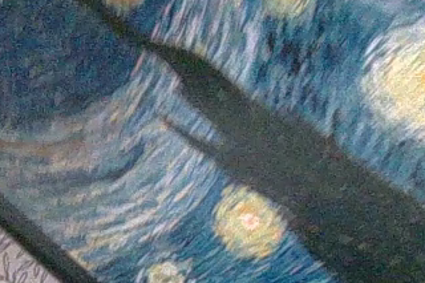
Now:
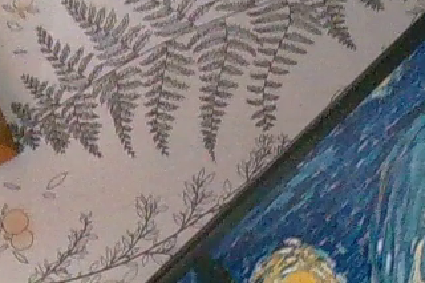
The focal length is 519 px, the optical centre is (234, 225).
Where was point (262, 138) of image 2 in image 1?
hidden
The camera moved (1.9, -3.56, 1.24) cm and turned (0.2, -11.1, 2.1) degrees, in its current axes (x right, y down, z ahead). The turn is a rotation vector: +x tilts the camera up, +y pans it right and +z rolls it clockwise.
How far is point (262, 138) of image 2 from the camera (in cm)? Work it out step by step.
In image 1: hidden, so can't triangulate
Depth ≈ 19.2 cm
